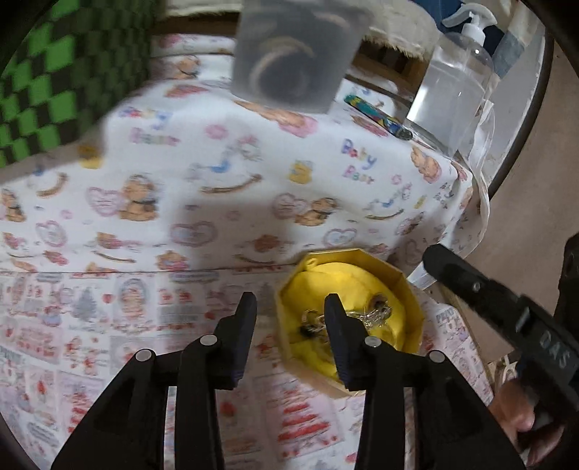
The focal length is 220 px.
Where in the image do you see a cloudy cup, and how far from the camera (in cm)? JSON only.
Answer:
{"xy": [297, 62], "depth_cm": 9.7}

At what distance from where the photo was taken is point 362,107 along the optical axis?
17.5 cm

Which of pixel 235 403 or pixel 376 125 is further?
pixel 376 125

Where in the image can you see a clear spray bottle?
(456, 83)

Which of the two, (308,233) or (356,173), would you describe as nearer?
(356,173)

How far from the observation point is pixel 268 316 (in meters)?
0.182

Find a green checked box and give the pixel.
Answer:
(54, 72)

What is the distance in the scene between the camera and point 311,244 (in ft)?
0.674

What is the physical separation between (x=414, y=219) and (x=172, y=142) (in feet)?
0.776

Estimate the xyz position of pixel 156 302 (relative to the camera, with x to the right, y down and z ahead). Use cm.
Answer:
(-11.1, 5.1, 15.8)

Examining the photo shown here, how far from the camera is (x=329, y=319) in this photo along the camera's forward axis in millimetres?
101

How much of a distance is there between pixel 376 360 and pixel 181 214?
0.140 meters

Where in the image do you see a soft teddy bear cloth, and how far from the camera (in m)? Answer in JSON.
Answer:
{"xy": [253, 188], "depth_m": 0.141}

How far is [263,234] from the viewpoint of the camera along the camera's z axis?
0.583 ft

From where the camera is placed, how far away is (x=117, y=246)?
13.8 cm

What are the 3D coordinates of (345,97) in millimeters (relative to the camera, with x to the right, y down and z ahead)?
(60, -150, 190)

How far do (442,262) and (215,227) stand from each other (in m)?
0.152

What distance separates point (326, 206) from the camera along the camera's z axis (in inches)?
6.66

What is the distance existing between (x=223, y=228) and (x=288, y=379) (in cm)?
12.6

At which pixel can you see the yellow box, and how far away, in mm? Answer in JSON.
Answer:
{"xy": [411, 300], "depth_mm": 169}

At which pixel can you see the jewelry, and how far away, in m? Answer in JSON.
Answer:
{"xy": [376, 313], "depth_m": 0.173}

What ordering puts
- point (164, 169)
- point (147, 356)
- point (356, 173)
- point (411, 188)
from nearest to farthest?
point (147, 356) < point (164, 169) < point (356, 173) < point (411, 188)

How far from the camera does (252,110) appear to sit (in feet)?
0.340
